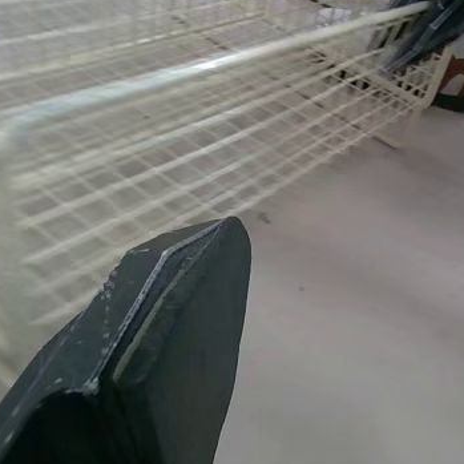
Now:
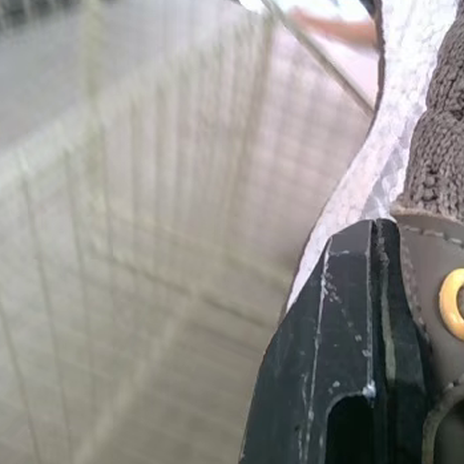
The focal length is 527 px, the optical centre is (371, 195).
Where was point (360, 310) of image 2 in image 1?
on the gripper
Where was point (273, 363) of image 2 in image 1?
on the gripper
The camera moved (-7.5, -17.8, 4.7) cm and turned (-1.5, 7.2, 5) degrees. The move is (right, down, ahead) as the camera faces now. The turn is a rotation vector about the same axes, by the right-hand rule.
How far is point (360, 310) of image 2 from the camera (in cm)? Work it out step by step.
In image 1: it moves with the camera, so can't triangulate
Depth by eye ≈ 6.5 cm
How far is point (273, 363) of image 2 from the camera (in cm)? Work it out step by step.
In image 1: it moves with the camera, so can't triangulate
Depth by eye ≈ 6.2 cm
